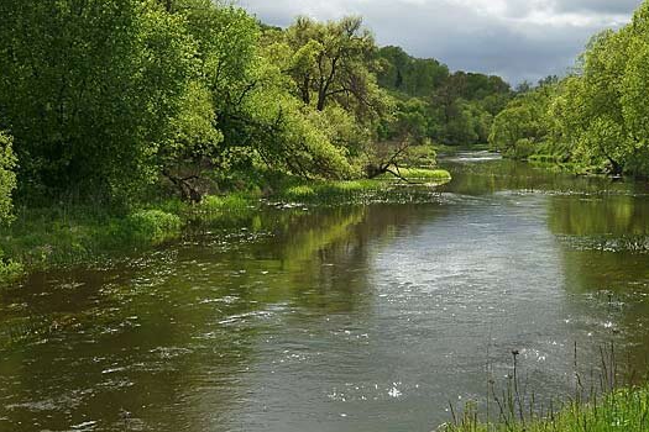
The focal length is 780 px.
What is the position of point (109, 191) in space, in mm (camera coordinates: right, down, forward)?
(-9562, -1068, 34457)

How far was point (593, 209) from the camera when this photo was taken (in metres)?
42.7

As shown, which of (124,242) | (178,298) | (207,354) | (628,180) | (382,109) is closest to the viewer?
(207,354)

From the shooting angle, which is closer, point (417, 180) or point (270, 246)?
point (270, 246)

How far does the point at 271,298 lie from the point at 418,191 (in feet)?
122

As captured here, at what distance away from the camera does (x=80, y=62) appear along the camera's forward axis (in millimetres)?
32133

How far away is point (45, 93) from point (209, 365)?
820 inches

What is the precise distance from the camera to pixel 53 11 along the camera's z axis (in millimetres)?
31825

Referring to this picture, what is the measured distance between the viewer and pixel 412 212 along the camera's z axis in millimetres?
43320

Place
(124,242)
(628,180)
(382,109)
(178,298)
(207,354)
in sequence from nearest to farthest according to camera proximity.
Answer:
1. (207,354)
2. (178,298)
3. (124,242)
4. (628,180)
5. (382,109)

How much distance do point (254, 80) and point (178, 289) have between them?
1049 inches

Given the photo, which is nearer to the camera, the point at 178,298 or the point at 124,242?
the point at 178,298

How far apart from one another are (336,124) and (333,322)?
45.3 meters

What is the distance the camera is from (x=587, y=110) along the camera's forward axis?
199 ft

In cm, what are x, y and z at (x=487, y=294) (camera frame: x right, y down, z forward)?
(445, 215, 2133)

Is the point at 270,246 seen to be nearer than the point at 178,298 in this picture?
No

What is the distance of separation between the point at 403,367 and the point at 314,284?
8.71 metres

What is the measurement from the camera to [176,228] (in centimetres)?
3504

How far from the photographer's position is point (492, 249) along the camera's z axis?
2922 cm

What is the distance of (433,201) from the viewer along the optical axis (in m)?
49.7

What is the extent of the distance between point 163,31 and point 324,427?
2641 cm

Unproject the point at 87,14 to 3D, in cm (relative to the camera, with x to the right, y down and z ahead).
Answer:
(-983, -836, 3210)

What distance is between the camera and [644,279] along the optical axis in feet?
73.9
